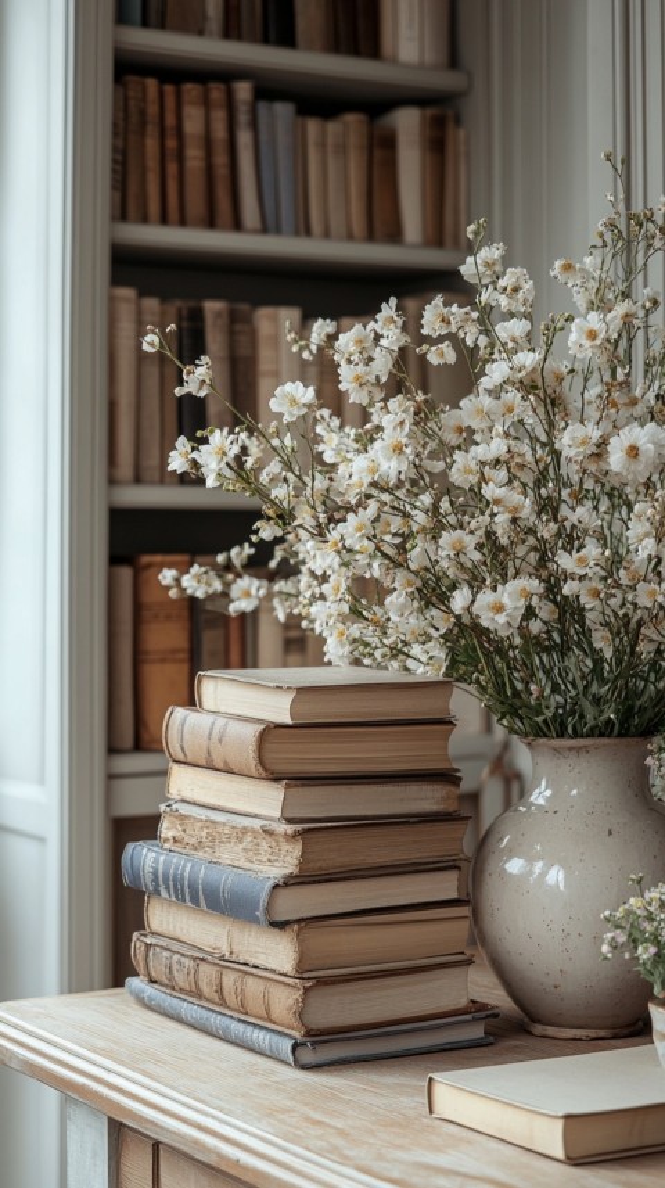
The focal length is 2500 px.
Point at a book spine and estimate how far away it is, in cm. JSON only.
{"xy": [215, 1022], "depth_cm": 178.5}
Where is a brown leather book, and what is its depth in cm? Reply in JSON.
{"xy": [122, 383], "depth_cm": 275.6}
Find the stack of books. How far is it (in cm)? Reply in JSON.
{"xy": [311, 867], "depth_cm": 172.9}
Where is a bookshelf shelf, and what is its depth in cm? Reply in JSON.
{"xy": [287, 67], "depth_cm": 287.8}
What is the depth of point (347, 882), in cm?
174.5
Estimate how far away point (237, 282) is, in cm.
308.2
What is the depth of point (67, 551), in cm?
267.1
